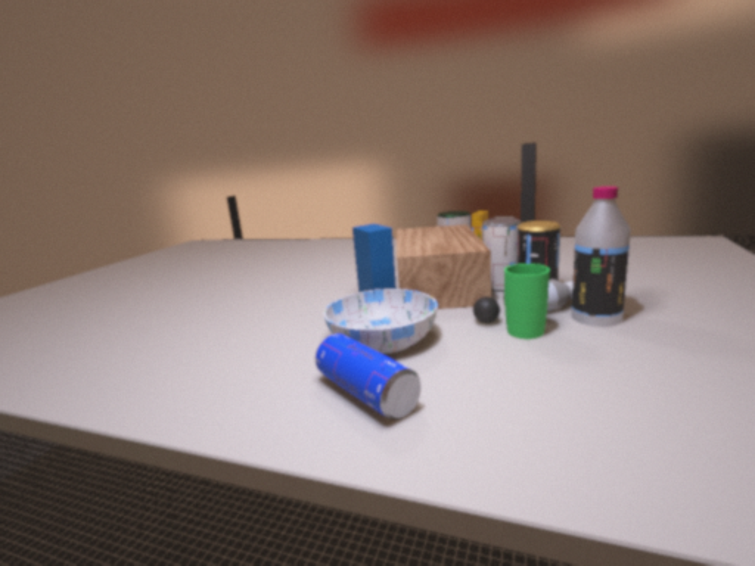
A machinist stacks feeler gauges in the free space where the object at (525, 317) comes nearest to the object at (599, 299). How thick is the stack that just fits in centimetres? 5
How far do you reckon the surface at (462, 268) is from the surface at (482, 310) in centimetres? 9
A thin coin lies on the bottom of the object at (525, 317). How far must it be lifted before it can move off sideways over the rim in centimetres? 9
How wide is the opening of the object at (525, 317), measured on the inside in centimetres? 5
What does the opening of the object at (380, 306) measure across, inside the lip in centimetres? 15
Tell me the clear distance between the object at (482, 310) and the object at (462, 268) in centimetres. 5
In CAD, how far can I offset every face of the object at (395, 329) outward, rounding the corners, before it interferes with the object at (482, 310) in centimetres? 6
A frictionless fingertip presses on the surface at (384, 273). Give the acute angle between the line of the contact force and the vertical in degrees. 90
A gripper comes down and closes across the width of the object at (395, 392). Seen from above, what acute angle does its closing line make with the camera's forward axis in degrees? 52
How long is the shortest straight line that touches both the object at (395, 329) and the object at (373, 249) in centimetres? 1
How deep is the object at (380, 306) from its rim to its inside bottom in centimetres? 4
